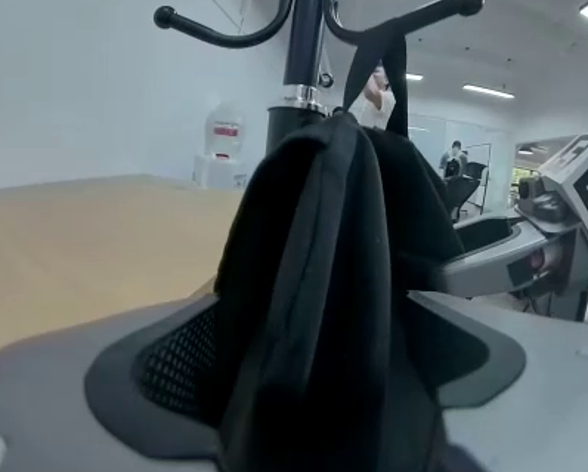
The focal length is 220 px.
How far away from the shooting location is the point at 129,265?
1.040 ft

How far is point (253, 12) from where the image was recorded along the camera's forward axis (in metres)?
1.576

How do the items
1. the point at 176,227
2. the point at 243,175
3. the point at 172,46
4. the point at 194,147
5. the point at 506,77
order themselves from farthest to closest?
the point at 506,77, the point at 243,175, the point at 194,147, the point at 172,46, the point at 176,227

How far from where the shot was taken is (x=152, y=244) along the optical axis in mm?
397

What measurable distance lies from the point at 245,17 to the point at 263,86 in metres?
0.876

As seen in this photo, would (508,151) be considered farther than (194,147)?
Yes

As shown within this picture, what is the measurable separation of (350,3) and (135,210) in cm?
408.9

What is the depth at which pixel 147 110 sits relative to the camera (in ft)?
3.460

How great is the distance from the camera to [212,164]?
1710 millimetres

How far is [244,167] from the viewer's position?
1.834 metres

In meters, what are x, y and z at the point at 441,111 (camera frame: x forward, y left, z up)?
(3.715, -3.184, 2.578)

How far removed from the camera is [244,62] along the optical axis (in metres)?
1.797

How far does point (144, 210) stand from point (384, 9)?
4.218 metres

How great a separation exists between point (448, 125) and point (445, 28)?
6.714 ft

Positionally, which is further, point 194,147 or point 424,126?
point 424,126

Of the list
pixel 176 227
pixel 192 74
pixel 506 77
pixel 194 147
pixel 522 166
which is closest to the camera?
pixel 176 227

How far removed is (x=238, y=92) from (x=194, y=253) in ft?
6.916

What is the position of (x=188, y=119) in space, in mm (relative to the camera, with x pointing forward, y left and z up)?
(1406, 789, 814)

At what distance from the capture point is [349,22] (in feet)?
9.045

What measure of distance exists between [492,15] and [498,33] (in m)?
0.507

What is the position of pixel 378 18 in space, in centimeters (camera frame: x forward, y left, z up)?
(247.0, -139.2, 359.1)

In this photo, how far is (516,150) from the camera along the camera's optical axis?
3324 millimetres

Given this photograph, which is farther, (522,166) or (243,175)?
(522,166)
